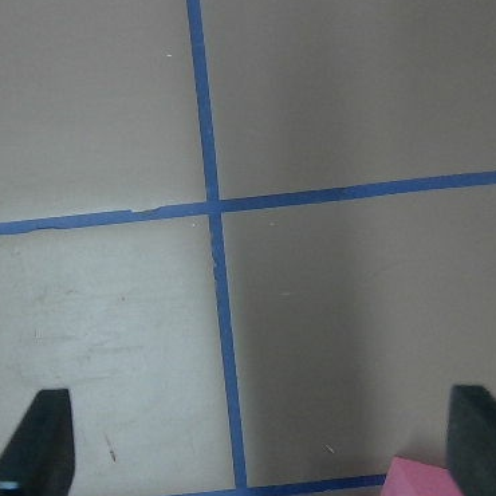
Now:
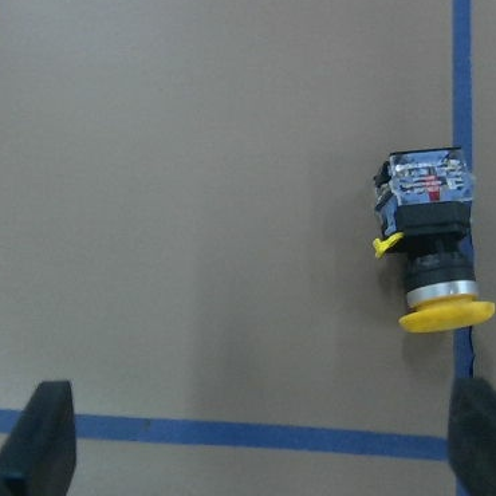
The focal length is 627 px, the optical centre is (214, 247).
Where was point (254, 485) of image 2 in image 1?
[407, 213]
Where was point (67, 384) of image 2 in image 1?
on the gripper
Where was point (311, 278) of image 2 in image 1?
[429, 90]
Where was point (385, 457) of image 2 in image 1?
[479, 187]
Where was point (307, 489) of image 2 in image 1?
[437, 211]
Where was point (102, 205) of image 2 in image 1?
[295, 66]
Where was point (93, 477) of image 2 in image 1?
[319, 223]
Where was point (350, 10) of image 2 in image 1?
out of view
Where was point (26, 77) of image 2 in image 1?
out of view
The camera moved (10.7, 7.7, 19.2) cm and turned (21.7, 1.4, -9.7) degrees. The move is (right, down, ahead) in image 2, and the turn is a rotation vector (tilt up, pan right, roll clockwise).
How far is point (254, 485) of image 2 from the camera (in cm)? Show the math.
Match in image 1: (407, 213)
Lens distortion: small
With the camera's turn undone = (407, 213) rotated by (-21.7, -1.4, 9.7) degrees = (384, 491)
Disparity in x = 384 − 254 = 130 px
Pixels from centre = 384 − 214 = 170 px
Depth = (focal length × move right − pixels from centre × move ahead) / disparity = (627 × 10.7 − 170 × 19.2) / 130 = (6708.9 − 3264) / 130 = 3444.9 / 130 = 26.5 cm
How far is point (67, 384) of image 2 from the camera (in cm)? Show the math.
Match in image 1: it moves with the camera, so can't triangulate
Depth ≈ 14.3 cm
